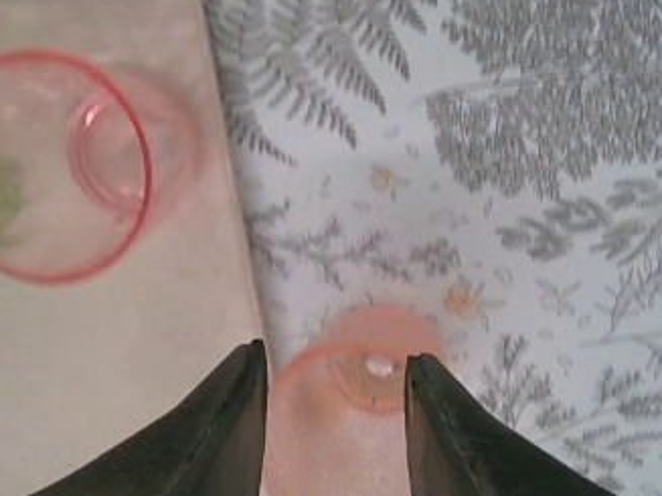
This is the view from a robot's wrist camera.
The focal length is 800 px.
What's the distance to the spot at pixel (x=227, y=324) from the camera position?
A: 19 cm
B: 38 cm
Answer: B: 38 cm
I'm checking: the spot at pixel (x=577, y=29) further than 80 cm from the camera?
A: Yes
B: No
Answer: B: No
What is the distance between the camera and the spot at pixel (x=501, y=179)?
A: 7 cm
B: 3 cm
C: 16 cm
D: 35 cm
Answer: D: 35 cm
